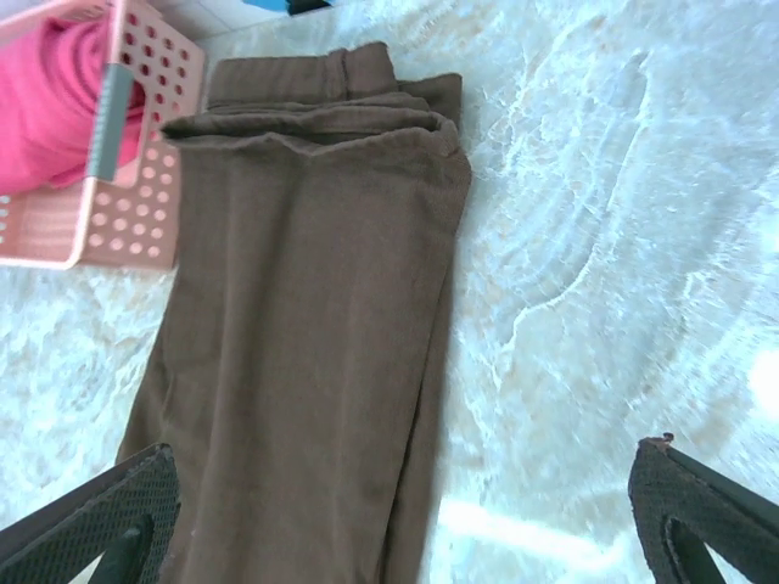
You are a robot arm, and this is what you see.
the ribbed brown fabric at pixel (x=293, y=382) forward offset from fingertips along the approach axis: 0.175 m
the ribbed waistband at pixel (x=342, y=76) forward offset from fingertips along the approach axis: 0.254 m
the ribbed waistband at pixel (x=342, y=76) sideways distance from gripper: Left by 0.035 m
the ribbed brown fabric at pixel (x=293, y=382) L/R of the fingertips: Left
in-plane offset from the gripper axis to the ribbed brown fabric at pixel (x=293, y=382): Left by 0.065 m, then down by 0.108 m
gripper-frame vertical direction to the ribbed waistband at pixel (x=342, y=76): Up
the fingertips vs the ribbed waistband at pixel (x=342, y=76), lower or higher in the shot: Lower
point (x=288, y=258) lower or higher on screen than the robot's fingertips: Higher
